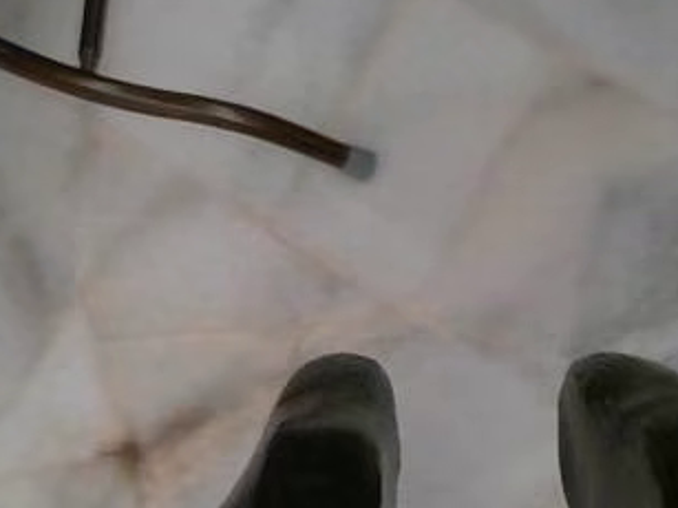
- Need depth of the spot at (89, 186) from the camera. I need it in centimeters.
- approx. 82.1 cm
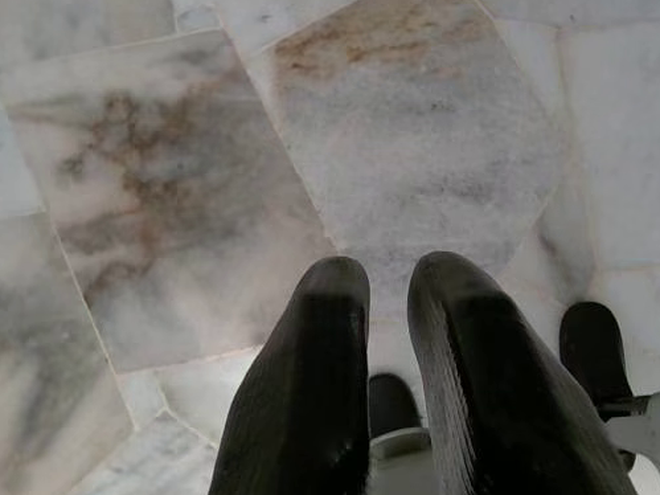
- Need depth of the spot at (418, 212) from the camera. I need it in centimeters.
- approx. 67.2 cm
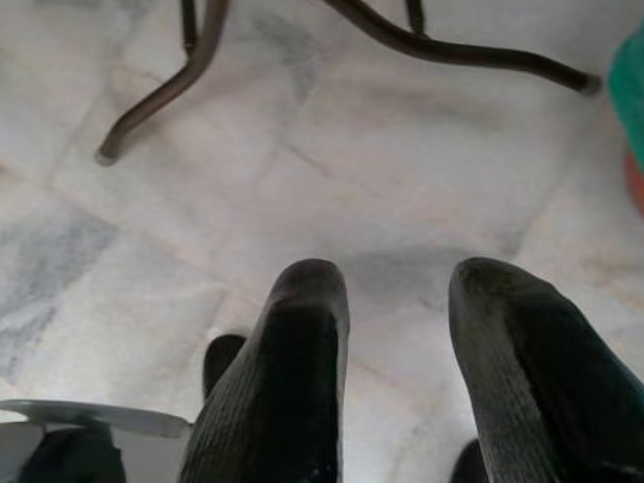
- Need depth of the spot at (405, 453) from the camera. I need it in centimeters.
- approx. 62.1 cm
